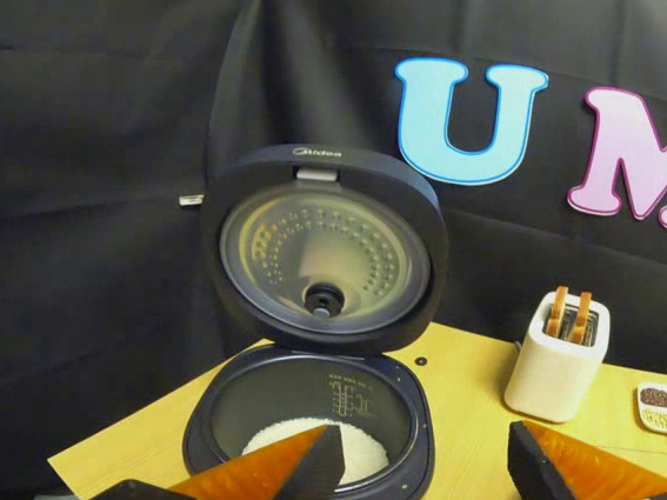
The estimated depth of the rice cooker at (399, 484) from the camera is 25 centimetres.
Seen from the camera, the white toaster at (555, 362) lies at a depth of 43 centimetres.
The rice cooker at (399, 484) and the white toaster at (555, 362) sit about 31 centimetres from each other.
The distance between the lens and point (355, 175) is 27 centimetres.
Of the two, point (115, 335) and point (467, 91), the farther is point (115, 335).
